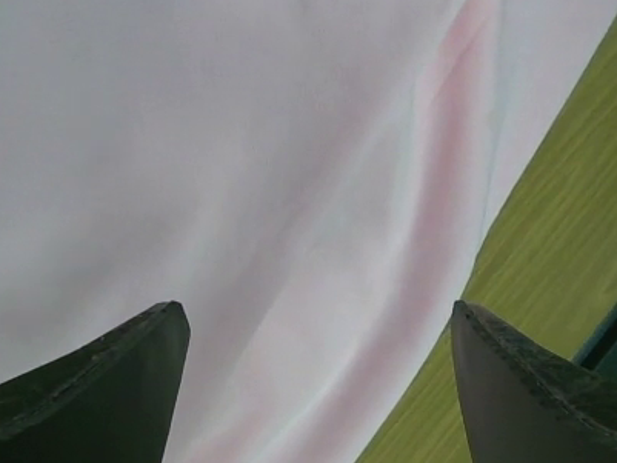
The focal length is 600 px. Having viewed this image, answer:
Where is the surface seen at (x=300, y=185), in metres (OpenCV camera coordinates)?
(-0.003, -0.017, 0.227)

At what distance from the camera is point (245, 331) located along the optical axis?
237 millimetres

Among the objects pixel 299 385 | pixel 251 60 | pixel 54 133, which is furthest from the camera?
pixel 299 385

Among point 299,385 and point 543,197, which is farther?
point 543,197

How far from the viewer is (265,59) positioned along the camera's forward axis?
0.202 metres

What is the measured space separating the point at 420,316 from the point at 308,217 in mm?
85

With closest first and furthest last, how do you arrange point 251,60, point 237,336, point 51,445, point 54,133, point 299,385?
point 51,445 < point 54,133 < point 251,60 < point 237,336 < point 299,385

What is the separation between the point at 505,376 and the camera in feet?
0.318

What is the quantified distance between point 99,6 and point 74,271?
80mm

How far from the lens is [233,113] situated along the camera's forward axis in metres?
0.203

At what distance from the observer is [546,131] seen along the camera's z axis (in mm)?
284

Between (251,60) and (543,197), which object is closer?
(251,60)

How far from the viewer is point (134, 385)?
11.1cm

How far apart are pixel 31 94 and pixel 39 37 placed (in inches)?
0.62

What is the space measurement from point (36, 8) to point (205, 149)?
0.205ft

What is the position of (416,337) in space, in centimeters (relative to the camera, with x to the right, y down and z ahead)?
(5.2, 5.1, 28.6)

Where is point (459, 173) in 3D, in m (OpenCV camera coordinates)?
(0.067, -0.026, 0.265)

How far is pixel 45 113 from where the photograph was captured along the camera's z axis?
0.176 meters

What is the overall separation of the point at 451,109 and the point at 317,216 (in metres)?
0.074

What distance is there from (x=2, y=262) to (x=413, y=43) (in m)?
0.162

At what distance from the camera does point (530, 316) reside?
32.5 cm

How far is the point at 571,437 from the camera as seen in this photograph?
0.226 feet

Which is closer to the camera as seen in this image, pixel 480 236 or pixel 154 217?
pixel 154 217
